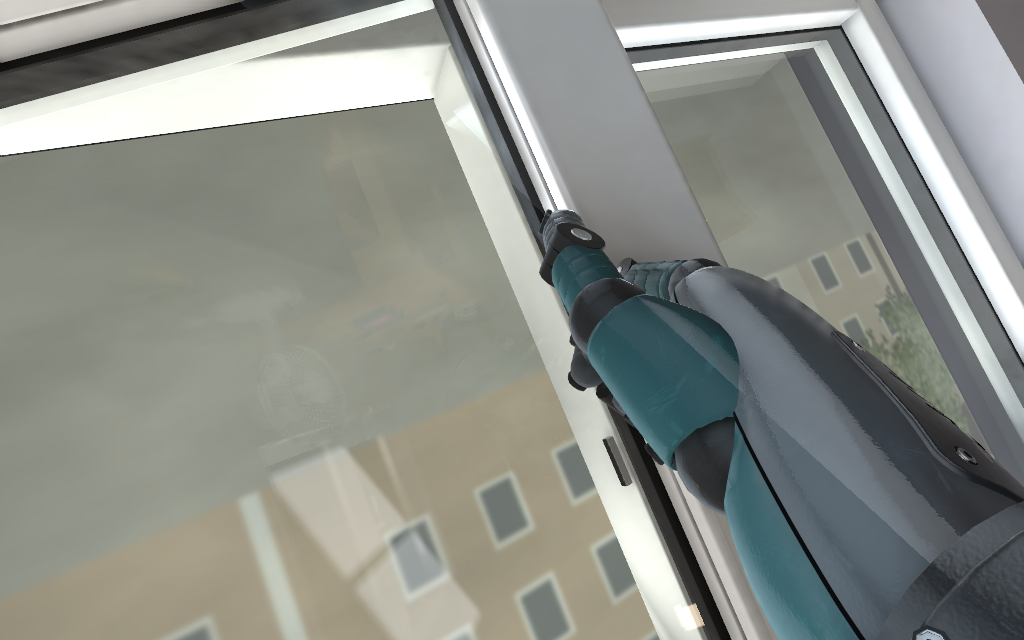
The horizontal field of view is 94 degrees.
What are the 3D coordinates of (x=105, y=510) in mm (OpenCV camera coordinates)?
(-1332, 624, 1558)

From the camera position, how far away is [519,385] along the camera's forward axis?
7.049 feet

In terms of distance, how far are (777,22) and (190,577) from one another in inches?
83.66

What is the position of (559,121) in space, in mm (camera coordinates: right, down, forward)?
(23, -95, 226)

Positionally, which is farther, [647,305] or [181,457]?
[181,457]

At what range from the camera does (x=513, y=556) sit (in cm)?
195.4

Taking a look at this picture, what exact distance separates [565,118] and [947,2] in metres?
0.768

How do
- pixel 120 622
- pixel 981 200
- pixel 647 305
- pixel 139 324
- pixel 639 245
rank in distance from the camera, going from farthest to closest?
pixel 139 324 → pixel 120 622 → pixel 981 200 → pixel 639 245 → pixel 647 305

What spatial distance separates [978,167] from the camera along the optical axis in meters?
0.662

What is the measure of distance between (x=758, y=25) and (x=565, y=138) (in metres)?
0.563

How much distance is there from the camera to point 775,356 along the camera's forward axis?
0.091 meters

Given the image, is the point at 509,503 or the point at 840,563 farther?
the point at 509,503

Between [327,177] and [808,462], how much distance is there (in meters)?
2.286

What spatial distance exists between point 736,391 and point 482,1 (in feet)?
0.753

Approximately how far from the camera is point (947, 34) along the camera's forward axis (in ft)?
2.124

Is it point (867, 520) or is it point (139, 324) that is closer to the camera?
point (867, 520)

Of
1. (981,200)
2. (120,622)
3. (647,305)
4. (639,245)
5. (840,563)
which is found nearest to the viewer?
(840,563)

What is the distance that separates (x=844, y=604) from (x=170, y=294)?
7.107 feet

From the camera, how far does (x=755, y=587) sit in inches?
2.96

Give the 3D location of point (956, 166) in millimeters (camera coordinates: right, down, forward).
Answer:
(617, -213, 660)

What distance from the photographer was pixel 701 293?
11.7 cm

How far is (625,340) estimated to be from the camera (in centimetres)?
10.8

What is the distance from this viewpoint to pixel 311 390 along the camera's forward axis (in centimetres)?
185.5
